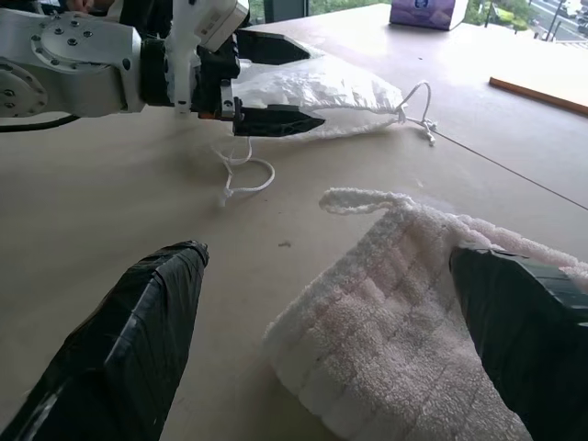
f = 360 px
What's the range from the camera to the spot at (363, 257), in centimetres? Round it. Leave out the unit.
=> 16
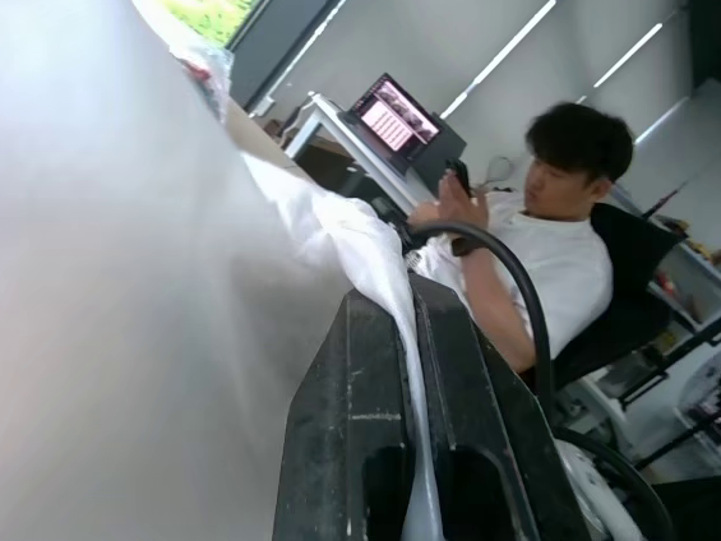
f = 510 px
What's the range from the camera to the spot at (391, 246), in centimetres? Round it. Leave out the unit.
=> 9
